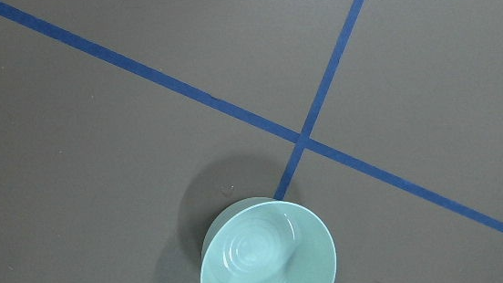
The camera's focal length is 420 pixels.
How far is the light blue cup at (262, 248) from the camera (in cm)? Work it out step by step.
Physical span ≈ 11.4 cm
Opposite edges: (202, 248), (333, 248)
Apparent span = 333 − 202 = 131 px
Depth = focal length × physical span / apparent span = 420 × 11.4 / 131 = 36.5 cm
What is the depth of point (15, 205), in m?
0.345
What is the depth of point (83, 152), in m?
0.355
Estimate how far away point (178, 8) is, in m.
0.364
